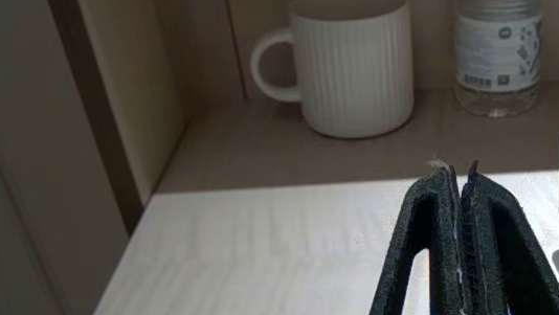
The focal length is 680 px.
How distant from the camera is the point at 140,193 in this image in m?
0.490

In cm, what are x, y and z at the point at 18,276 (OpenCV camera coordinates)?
(-30.0, 14.2, 84.8)

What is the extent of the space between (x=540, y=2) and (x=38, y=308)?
0.685m

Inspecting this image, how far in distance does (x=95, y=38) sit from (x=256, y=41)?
0.176m

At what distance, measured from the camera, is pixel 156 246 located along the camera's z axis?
45.0 centimetres

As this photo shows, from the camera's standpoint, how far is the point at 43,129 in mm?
727

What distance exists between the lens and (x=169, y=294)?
406mm

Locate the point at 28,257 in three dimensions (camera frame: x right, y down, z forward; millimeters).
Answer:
(-281, 117, 829)

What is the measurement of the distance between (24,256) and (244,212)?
0.452 meters

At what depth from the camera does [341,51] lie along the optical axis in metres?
0.498

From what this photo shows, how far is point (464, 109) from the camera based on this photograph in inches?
21.50

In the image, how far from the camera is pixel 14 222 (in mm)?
801

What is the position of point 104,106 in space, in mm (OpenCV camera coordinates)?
(-108, -31, 461)

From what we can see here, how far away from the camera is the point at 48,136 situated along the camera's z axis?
0.731m

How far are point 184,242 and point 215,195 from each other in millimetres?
54

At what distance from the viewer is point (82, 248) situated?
810 mm

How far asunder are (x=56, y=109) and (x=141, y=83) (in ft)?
0.753

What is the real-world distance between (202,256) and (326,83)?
16.6cm
